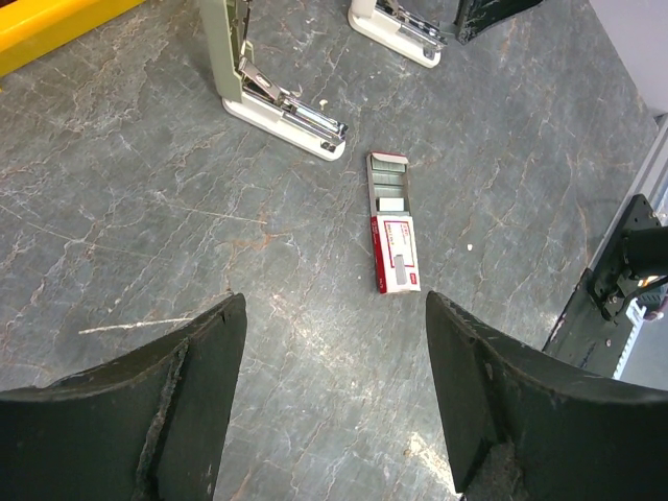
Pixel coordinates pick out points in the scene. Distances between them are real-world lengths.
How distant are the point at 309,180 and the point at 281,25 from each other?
137mm

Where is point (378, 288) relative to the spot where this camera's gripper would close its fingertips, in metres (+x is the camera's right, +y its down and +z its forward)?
(0.036, 0.013, 0.212)

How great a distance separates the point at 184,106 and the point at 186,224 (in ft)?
0.291

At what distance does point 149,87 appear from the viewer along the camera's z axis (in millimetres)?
292

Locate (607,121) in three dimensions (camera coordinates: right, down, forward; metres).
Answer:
(0.385, -0.187, 0.583)

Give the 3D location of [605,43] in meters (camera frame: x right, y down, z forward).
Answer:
(0.399, -0.313, 0.608)

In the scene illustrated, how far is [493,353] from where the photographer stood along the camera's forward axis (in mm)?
88

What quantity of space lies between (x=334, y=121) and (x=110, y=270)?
0.658ft

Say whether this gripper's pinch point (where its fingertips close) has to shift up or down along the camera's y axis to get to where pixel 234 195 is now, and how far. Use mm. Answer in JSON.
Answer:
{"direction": "up", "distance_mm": 62}

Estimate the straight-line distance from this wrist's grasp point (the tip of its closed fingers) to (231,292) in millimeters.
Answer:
171

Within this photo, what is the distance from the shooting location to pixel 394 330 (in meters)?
0.364

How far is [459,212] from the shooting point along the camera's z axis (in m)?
0.420

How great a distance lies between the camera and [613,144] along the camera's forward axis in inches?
22.87

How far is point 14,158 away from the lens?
249 mm

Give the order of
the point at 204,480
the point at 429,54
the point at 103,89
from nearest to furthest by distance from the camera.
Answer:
the point at 204,480 < the point at 103,89 < the point at 429,54

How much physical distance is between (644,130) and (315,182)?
0.585 meters

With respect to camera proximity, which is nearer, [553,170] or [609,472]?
[609,472]

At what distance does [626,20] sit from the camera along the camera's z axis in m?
0.611

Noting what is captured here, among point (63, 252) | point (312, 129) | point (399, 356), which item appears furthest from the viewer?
point (399, 356)

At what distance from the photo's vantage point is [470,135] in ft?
1.450

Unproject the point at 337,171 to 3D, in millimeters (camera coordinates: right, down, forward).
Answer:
(-2, -69, 357)

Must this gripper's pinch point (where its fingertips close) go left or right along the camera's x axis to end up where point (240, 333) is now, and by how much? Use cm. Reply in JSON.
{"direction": "left", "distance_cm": 3.2}

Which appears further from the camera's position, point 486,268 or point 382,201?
point 486,268

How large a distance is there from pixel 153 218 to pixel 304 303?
127 mm

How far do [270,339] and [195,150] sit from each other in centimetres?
15.2

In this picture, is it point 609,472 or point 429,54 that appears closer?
point 609,472

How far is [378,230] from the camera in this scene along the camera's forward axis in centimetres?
35.7
